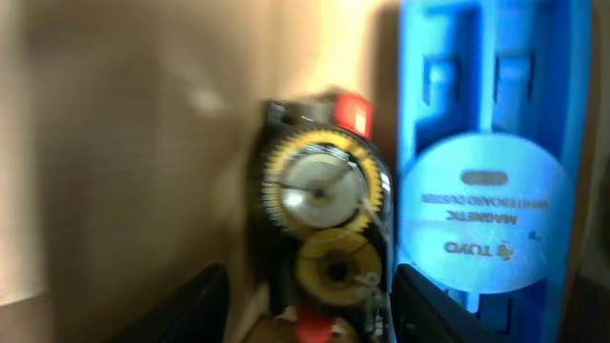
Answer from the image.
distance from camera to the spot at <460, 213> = 10 cm
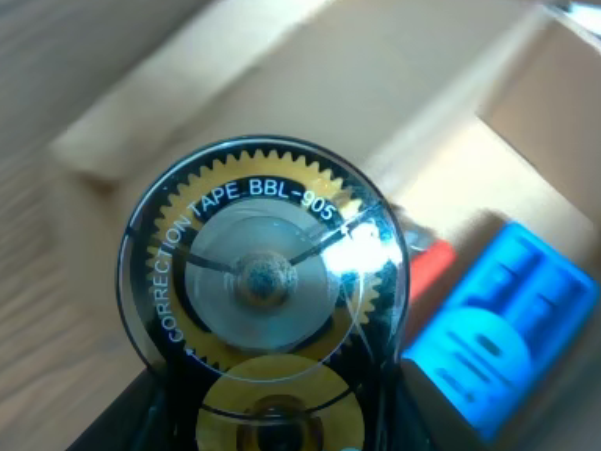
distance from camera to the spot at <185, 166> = 9 cm
